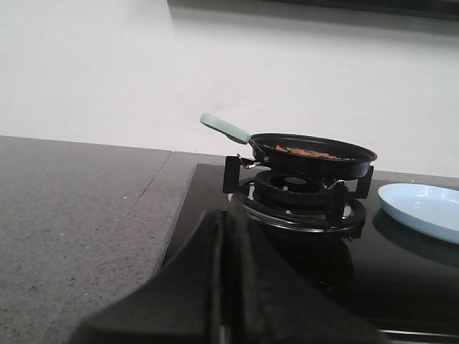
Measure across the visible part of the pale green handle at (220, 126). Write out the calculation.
True span: about 6.5 cm
Edges: (200, 116), (249, 140)
Span in the image = sqrt((249 - 200)^2 + (140 - 116)^2) = 55 px
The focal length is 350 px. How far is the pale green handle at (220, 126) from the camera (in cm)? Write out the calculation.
Depth = focal length * true span / span in the image = 350 * 6.5 / 55 = 41.4 cm
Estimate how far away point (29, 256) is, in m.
0.317
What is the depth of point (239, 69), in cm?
71.1
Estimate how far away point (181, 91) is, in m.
0.723
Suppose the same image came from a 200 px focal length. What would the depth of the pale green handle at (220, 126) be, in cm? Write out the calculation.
Depth = focal length * true span / span in the image = 200 * 6.5 / 55 = 23.6 cm
